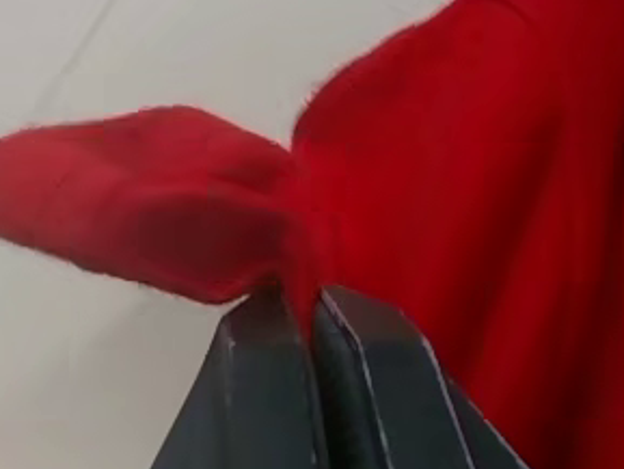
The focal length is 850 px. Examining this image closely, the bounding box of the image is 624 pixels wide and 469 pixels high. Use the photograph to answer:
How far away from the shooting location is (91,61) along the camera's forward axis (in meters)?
0.319

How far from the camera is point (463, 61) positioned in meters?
0.153

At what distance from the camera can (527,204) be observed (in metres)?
0.131

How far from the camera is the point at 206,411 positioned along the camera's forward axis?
69 mm

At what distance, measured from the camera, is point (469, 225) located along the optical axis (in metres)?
0.119

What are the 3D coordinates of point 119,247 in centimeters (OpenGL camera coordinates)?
(-2.3, -0.2, -10.0)

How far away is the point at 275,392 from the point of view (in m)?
0.068

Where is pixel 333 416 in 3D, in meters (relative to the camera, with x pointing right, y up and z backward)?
(0.002, -0.015, -0.072)

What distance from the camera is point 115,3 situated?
0.356 metres

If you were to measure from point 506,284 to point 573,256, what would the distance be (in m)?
0.014

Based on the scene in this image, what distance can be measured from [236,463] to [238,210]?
39 mm

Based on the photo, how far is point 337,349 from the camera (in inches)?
2.98

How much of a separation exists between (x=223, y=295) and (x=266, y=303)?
16 millimetres

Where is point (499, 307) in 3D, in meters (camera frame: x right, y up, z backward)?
(0.025, -0.010, -0.119)

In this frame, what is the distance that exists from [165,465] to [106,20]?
0.305 m

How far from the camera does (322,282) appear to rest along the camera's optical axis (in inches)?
4.24
